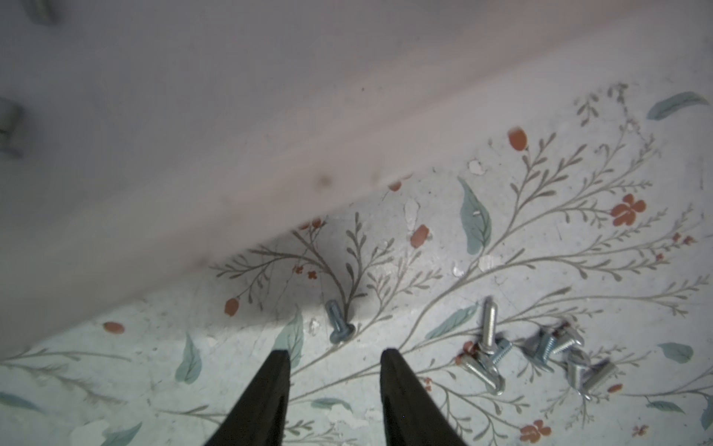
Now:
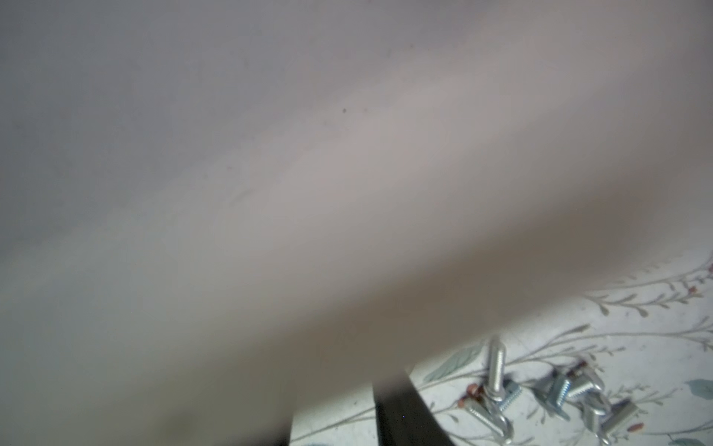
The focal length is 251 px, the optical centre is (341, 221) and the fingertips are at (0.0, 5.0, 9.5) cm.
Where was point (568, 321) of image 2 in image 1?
[552, 284]
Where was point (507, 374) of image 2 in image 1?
[498, 333]
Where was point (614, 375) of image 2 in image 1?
[594, 337]
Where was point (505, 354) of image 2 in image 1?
[497, 313]
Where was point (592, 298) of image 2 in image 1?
[573, 263]
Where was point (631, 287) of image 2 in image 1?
[606, 253]
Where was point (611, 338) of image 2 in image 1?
[590, 301]
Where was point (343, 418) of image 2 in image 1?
[352, 373]
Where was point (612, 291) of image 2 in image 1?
[590, 257]
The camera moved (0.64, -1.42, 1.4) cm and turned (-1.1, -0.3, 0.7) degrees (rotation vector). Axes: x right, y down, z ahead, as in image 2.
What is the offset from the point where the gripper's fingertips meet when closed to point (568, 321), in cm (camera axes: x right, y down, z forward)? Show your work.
In image 1: (552, 284)
Lens distortion: small
Corrected for the turn = (552, 284) rotated by (1.1, 0.3, -0.7) degrees = (554, 277)
Shift in y = 277 - 321 = -44 px
Pixels from centre = 277 - 221 = 56 px
Depth = (focal length × move down - pixels from centre × move ahead) / shift = (251 × (-1.42) - 56 × 1.4) / (-44) = (-356.42 - 78.4) / (-44) = -434.82 / (-44) = 9.9 cm
Right of the camera ≈ 9.0 cm
Down from the camera ≈ 3.7 cm
From the fingertips = (right, down, depth) - fingertips = (9.0, 3.7, 9.9) - (0.0, 5.0, 9.5) = (9.0, -1.3, 0.4) cm
Would closing now pinch that exact spot? no
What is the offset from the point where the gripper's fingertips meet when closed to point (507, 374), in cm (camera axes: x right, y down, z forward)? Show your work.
In image 1: (498, 333)
Lens distortion: small
Corrected for the turn = (498, 333) rotated by (1.1, 0.3, -0.7) degrees = (500, 326)
Shift in y = 326 - 374 = -48 px
Pixels from centre = 326 - 221 = 105 px
Depth = (focal length × move down - pixels from centre × move ahead) / shift = (251 × (-1.42) - 105 × 1.4) / (-48) = (-356.42 - 147) / (-48) = -503.42 / (-48) = 10.5 cm
Right of the camera ≈ 7.0 cm
Down from the camera ≈ 6.0 cm
From the fingertips = (right, down, depth) - fingertips = (7.0, 6.0, 10.5) - (0.0, 5.0, 9.5) = (7.0, 1.0, 1.0) cm
Would closing now pinch that exact spot? no
